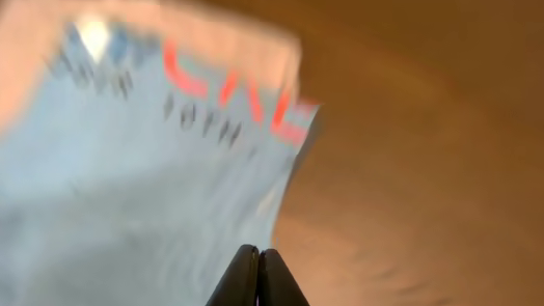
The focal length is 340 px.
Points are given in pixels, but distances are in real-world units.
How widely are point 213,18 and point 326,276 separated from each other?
0.876 ft

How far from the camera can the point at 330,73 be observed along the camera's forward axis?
0.409 meters

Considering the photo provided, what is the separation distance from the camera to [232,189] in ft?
0.825

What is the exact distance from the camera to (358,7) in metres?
0.401

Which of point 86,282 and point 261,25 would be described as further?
point 261,25

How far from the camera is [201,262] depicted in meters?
0.245

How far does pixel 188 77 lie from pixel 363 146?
0.216 metres

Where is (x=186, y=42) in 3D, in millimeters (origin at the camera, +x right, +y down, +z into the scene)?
(-77, -100, 297)

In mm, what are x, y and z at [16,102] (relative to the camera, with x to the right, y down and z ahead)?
(-189, -38, 239)

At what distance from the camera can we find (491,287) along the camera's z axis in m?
0.354

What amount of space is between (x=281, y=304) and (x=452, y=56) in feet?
1.386

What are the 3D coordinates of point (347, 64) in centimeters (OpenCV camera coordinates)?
(9.3, -10.9, 41.8)

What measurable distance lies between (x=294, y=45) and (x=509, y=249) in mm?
319

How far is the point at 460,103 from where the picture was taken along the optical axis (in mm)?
431

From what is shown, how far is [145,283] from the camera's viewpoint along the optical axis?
24.0 cm

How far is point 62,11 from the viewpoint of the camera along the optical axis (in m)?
0.271

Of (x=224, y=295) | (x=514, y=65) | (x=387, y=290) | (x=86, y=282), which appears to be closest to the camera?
(x=224, y=295)

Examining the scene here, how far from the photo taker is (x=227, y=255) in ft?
0.807

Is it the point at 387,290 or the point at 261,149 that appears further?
the point at 387,290

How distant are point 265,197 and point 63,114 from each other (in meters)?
0.159

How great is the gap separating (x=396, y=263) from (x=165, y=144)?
0.827 ft

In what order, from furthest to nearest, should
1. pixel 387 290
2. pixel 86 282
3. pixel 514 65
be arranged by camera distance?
1. pixel 514 65
2. pixel 387 290
3. pixel 86 282

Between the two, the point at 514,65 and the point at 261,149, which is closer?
the point at 261,149
